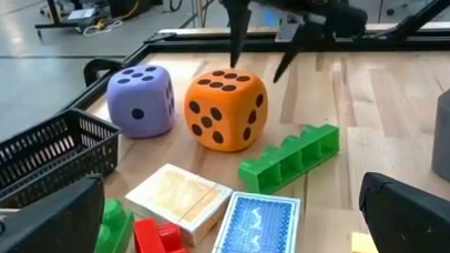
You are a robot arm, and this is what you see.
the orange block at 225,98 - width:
103 mm
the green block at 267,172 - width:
38 mm
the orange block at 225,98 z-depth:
409 mm
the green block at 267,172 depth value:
369 mm
